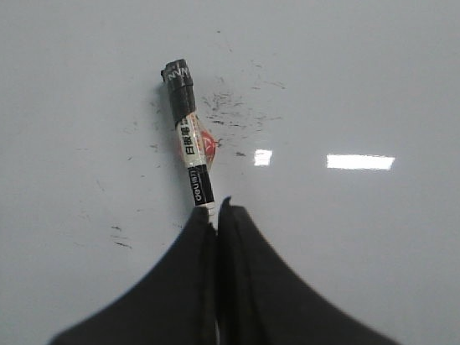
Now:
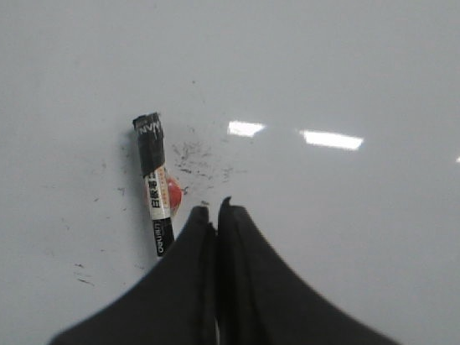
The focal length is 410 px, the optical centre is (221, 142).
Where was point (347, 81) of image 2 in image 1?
[377, 17]
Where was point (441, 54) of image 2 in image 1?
out of view
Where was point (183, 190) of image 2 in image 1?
[217, 143]
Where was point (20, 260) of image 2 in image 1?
[56, 226]
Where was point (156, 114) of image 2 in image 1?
[183, 60]
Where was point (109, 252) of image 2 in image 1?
[145, 211]
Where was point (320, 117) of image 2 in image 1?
[353, 56]
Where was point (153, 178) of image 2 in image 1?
[186, 124]
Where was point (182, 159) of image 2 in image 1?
[213, 110]
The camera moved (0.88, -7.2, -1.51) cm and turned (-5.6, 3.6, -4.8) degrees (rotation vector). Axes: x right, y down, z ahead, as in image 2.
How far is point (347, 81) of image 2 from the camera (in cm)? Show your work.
In image 1: (377, 17)
Lens distortion: small
With the camera's turn undone = (377, 17) rotated by (5.6, -3.6, 4.8) degrees = (364, -12)
Shift in y = -12 - 81 = -93 px
Pixels from centre = -12 - 142 = -154 px
Depth = (focal length · move down - pixels from centre · move ahead) / shift = (410 · (-7.2) - (-154) · (-1.51)) / (-93) = (-2952 - 232.54) / (-93) = -3184.54 / (-93) = 34.2 cm
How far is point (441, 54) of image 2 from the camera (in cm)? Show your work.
In image 1: out of view, so can't triangulate
Depth ≈ 35.1 cm
